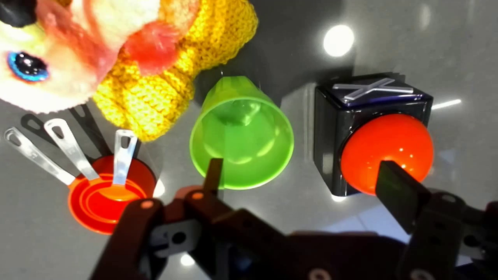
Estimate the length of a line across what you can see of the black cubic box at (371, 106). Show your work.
Real span ≈ 14.5 cm
Opposite edges: (314, 161), (403, 76)
Apparent span = √((403 − 314)² + (161 − 76)²) = 123 px
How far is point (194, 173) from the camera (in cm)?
37.2
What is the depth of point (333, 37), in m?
0.31
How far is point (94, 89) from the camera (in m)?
0.20
